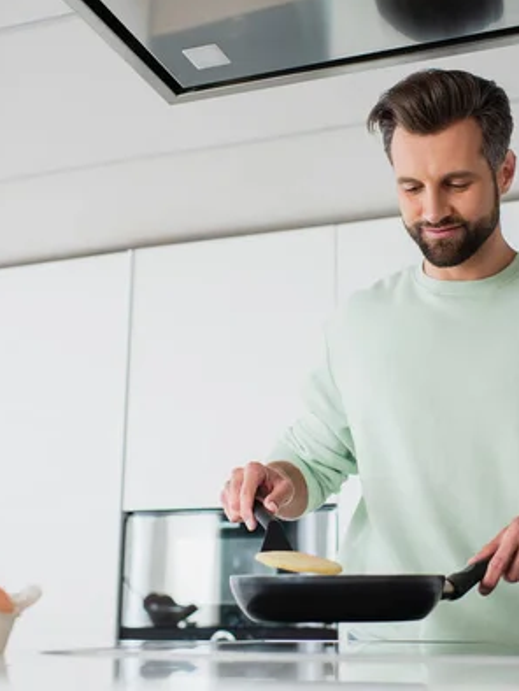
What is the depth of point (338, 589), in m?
0.72
